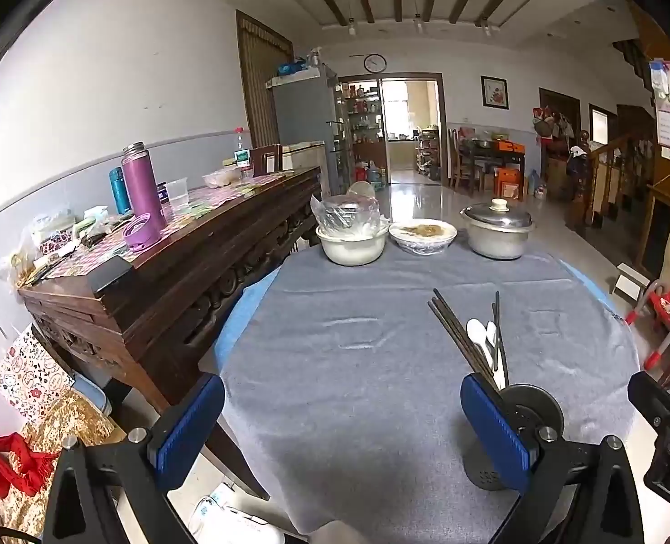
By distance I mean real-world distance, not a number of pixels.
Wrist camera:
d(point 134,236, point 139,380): 24.2 centimeters.
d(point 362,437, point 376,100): 495.5 centimeters.
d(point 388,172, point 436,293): 445.0 centimeters.
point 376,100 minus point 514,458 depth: 400.8 centimeters.
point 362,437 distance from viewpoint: 29.0 centimeters.
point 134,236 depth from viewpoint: 37.8 centimeters.
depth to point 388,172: 455.6 centimeters.
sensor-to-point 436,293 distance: 53.8 centimeters.
